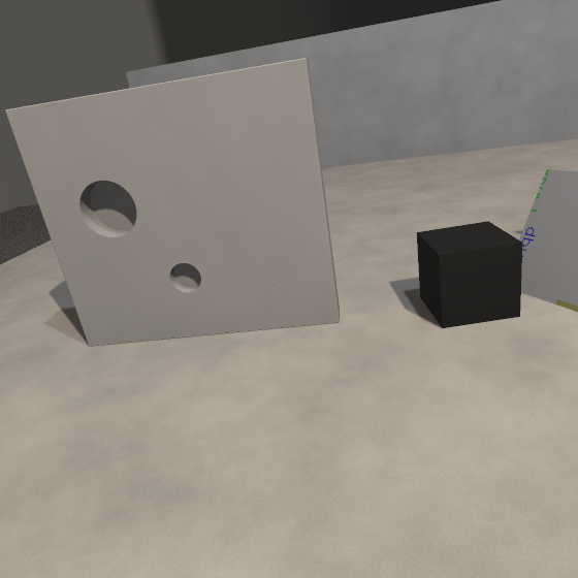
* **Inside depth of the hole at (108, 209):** 16 millimetres
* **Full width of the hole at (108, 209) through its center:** 40 millimetres
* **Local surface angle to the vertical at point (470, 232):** 90°
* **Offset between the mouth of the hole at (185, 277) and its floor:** 9 millimetres
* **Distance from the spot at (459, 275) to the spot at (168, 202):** 196 millimetres
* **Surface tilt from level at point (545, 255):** 60°
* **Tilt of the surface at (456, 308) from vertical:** 0°
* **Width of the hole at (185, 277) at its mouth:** 23 millimetres
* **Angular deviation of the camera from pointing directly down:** 67°
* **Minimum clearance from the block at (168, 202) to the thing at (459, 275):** 61 millimetres
